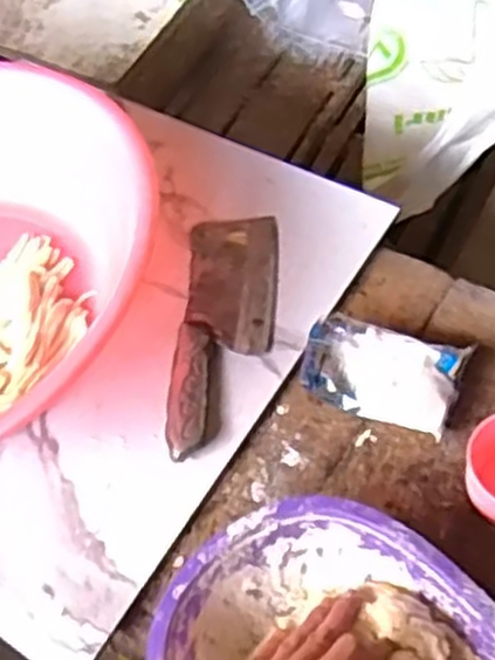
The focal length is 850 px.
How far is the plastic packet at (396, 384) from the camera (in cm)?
70.6
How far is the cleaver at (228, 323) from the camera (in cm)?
74.9
